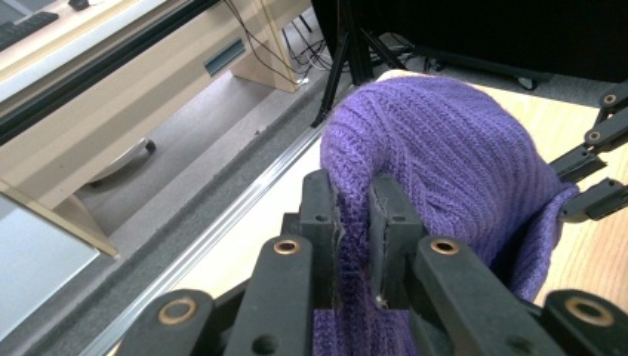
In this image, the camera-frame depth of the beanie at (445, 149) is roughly 12.2 cm.
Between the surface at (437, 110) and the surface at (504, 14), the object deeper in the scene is the surface at (504, 14).
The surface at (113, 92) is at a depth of 109.7 cm.
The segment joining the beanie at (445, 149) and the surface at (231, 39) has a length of 139.6 cm.
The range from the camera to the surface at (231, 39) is 133.6 cm.
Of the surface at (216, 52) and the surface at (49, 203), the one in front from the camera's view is the surface at (49, 203).
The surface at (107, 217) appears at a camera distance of 146.8 cm.
